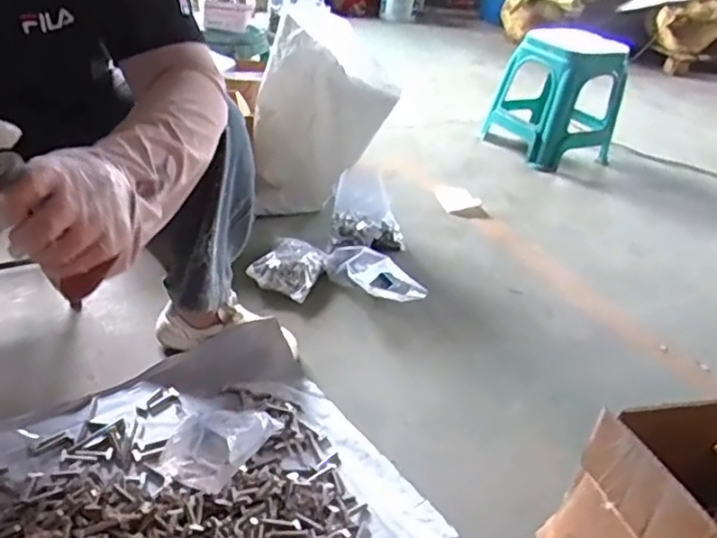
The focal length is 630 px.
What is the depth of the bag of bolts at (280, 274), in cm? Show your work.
Endpoints: (248, 265), (304, 302)
True size: about 14.6 cm
Size in the image = sqrt((304 - 248)^2 + (302 - 265)^2) = 67 px
Depth = focal length * true size / size in the image = 630 * 14.6 / 67 = 137.3 cm
